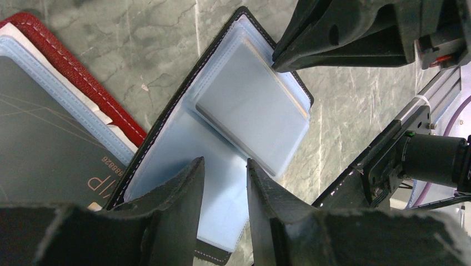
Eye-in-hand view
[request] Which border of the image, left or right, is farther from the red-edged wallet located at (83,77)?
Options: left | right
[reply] right
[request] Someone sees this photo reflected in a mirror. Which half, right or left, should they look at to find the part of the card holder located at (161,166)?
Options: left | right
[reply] right
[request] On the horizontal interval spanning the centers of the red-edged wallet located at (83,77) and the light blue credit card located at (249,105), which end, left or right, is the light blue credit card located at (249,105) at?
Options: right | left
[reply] right
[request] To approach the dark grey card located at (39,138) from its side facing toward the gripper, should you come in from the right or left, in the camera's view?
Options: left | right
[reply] right
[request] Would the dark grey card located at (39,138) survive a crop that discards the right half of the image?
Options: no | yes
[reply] yes
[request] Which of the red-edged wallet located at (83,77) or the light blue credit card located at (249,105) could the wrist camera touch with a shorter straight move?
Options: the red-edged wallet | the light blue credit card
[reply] the red-edged wallet
